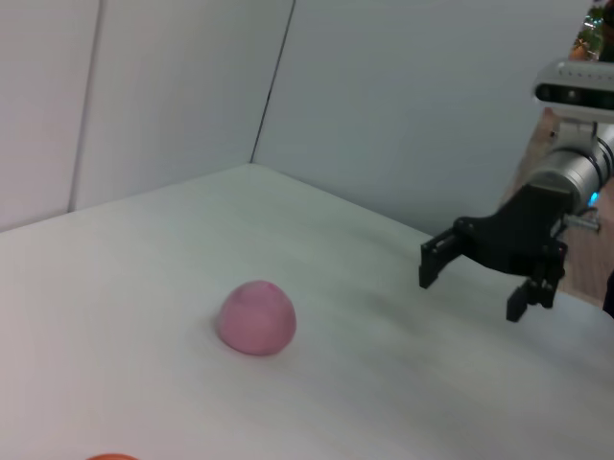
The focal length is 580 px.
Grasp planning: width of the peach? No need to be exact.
6 centimeters
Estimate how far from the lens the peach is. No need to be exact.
45 centimeters
